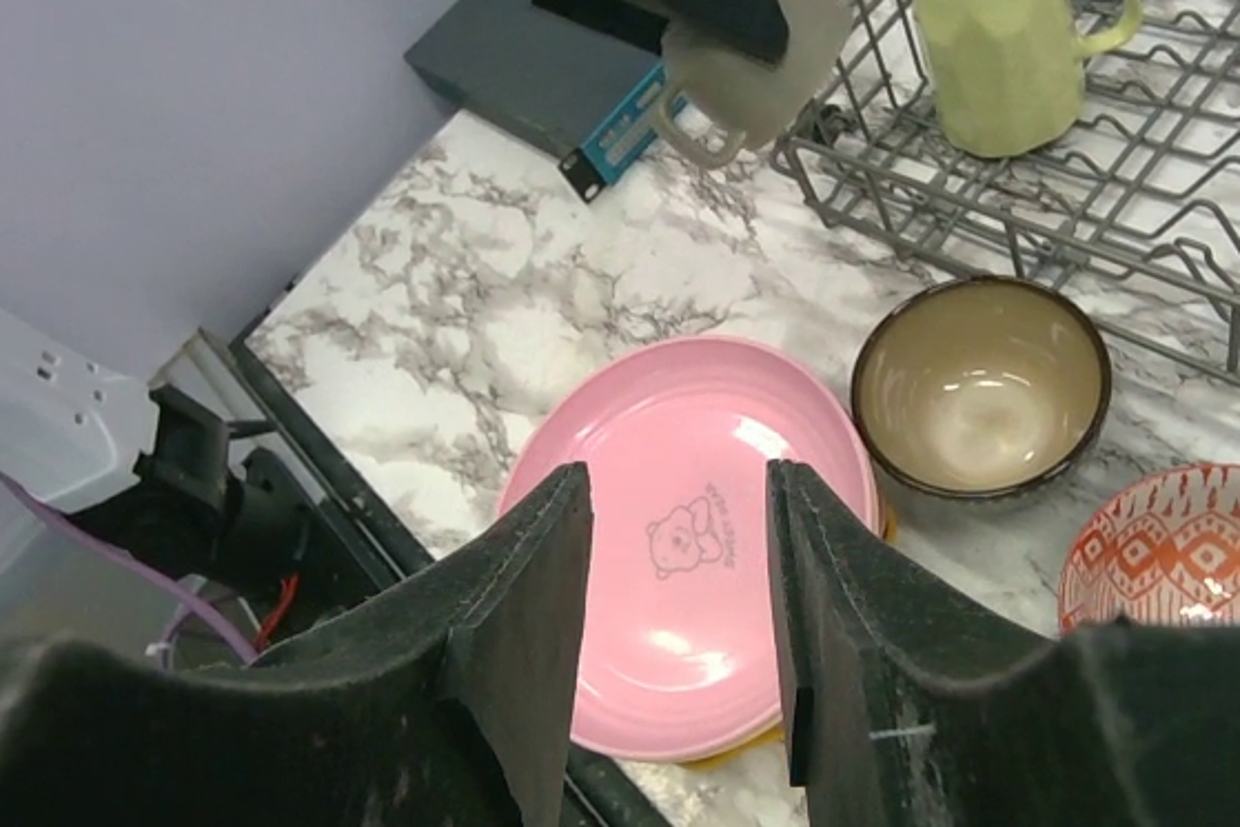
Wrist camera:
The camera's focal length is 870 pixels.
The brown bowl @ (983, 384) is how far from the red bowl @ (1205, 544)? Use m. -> Approximately 0.123 m
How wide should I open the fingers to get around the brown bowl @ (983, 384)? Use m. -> Approximately 0.111 m
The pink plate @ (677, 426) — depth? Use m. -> Approximately 0.446 m
